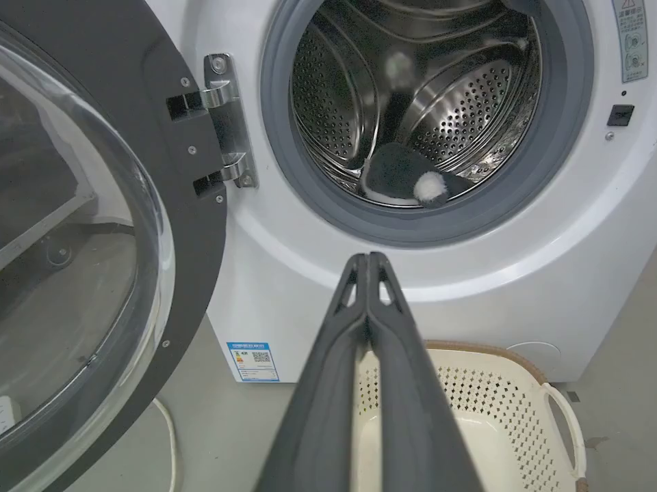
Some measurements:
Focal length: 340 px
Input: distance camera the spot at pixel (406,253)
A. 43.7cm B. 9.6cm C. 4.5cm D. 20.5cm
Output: A. 43.7cm
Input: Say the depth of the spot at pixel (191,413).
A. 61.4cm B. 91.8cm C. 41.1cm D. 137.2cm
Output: A. 61.4cm
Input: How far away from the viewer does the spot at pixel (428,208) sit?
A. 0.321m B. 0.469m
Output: B. 0.469m
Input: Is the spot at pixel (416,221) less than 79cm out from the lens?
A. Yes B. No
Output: A. Yes
